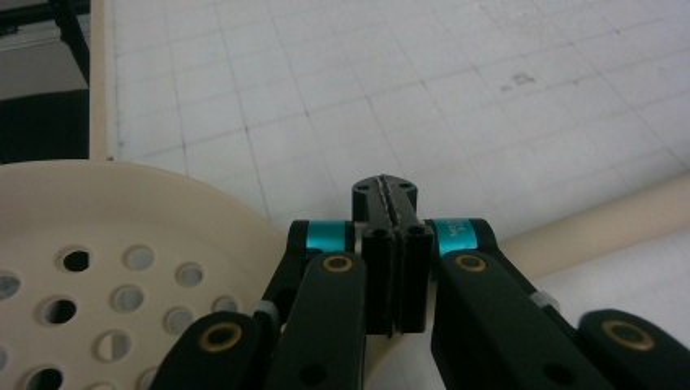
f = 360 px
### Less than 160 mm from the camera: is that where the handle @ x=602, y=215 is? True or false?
True

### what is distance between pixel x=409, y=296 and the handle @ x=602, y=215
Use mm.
A string stretched from pixel x=409, y=296 to the handle @ x=602, y=215 would measure 76 mm.

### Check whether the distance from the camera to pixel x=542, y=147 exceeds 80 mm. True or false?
True

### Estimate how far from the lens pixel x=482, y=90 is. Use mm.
The z-distance from the camera to pixel x=482, y=90 is 138 mm.

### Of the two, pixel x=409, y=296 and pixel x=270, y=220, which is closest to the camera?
Of pixel x=270, y=220 and pixel x=409, y=296, the one nearer the lens is pixel x=409, y=296.

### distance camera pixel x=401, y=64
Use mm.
The z-distance from the camera to pixel x=401, y=64 is 146 mm.

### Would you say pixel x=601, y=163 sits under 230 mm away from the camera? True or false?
True

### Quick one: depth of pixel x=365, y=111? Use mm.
The range from the camera to pixel x=365, y=111 is 136 mm.

